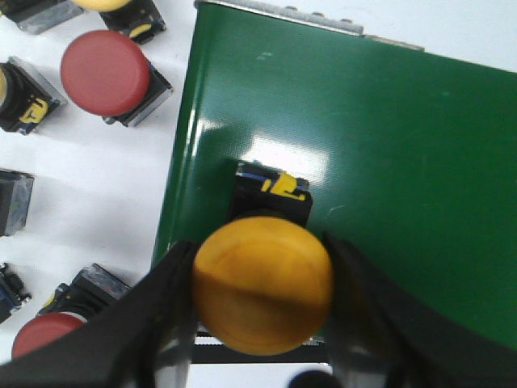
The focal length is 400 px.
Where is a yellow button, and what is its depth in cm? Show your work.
Pixel: (262, 272)
Edges: (192, 285), (332, 285)
Size in the image = 332 - 192 = 140 px
True size: about 3.9 cm
Distance from the camera = focal length * true size / size in the image = 400 * 3.9 / 140 = 11.1 cm
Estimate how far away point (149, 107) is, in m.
0.234
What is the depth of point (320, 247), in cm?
11.3
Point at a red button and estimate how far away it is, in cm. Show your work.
Pixel: (105, 68)
Edges: (60, 73), (149, 73)
Size in the image = 149 - 60 = 89 px
True size: about 3.9 cm
Distance from the camera = focal length * true size / size in the image = 400 * 3.9 / 89 = 17.5 cm
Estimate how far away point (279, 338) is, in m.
0.106
